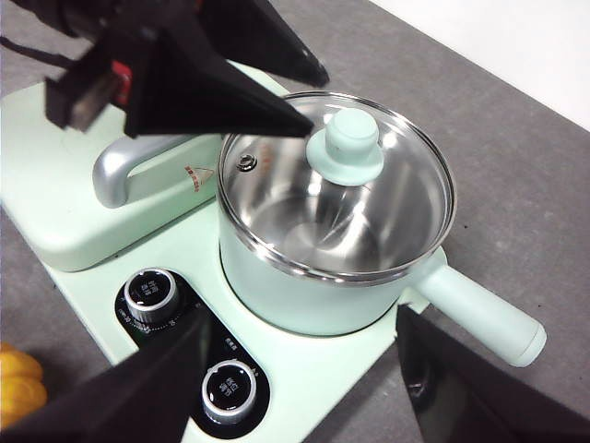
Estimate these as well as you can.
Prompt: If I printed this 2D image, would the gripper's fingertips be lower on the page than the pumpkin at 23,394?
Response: No.

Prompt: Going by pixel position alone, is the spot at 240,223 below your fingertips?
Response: No.

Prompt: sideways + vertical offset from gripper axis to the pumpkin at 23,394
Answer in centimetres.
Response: Shift 18.0 cm to the left and 12.8 cm down.

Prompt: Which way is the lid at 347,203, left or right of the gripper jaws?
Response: Pretty sure it's right.

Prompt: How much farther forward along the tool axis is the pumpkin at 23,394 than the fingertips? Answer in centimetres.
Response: 10.4 cm from the fingertips.

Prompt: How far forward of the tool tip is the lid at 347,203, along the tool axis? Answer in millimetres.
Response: About 194 mm along the axis.

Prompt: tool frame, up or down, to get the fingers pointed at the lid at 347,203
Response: For pointing at the lid at 347,203, the required vertical shift in the gripper's own frame is down.

